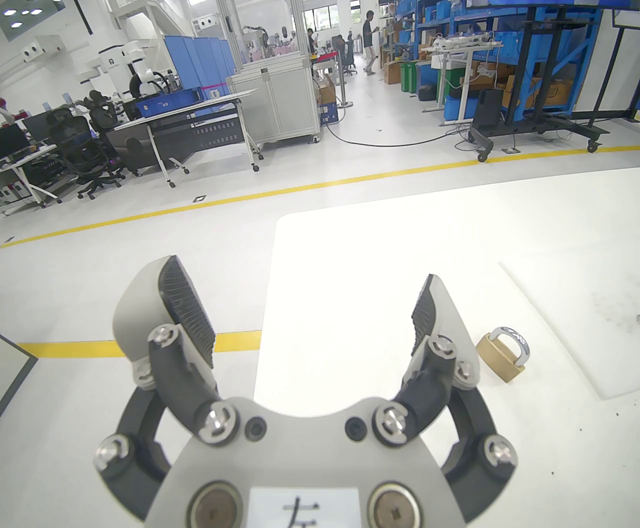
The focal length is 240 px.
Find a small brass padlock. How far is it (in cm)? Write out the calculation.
Pixel: (496, 354)
Endpoints: (489, 366), (521, 336)
Span in the image = sqrt((521 - 489)**2 + (366 - 336)**2) = 44 px
Physical span ~ 4.5 cm
Depth = focal length * physical span / span in the image = 240 * 4.5 / 44 = 24.5 cm
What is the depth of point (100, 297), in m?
1.586
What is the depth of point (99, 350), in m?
1.252
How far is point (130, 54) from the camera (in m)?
2.588
